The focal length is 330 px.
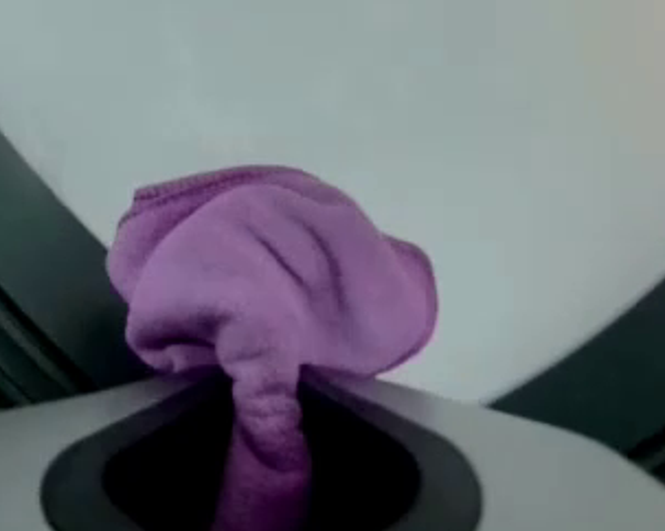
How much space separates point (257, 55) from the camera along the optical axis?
112 millimetres

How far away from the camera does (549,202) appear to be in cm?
14.0

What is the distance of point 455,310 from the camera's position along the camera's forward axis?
0.165 m

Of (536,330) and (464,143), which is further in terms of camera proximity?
(536,330)

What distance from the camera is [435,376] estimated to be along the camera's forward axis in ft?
0.607

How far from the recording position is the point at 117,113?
12.1cm

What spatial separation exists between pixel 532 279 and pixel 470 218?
4.8 centimetres

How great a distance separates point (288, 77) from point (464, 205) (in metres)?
0.090

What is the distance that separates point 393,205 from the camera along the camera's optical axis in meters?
0.140

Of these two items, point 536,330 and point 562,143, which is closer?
point 562,143

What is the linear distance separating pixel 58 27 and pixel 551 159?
24.2 cm

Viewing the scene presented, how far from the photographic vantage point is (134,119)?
123 millimetres

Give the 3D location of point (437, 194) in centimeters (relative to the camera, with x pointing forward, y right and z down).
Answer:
(13.7, 4.5, -2.9)

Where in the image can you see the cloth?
(268, 279)

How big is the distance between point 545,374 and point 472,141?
0.441ft

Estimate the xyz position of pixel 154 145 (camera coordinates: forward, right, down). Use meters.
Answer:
(0.129, -0.080, -0.053)

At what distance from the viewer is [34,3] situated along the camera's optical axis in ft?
0.299

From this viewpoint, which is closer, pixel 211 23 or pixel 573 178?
pixel 211 23
